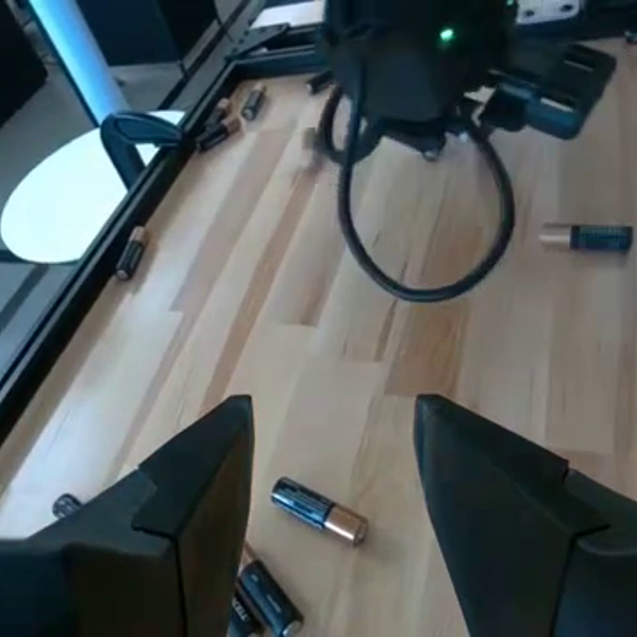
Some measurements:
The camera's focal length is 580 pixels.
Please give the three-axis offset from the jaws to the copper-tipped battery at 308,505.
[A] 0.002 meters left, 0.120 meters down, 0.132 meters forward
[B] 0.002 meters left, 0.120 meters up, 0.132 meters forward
[A]
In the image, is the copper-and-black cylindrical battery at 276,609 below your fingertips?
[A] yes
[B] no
[A]
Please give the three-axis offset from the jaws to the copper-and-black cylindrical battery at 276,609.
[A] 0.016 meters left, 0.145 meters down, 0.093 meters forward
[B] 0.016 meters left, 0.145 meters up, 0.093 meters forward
[A]
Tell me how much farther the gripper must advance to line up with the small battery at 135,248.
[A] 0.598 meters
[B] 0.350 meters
[B]
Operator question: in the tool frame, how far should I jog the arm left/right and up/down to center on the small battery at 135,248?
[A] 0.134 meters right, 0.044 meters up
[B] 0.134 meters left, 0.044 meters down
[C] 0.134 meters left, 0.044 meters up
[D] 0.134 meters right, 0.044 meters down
[B]
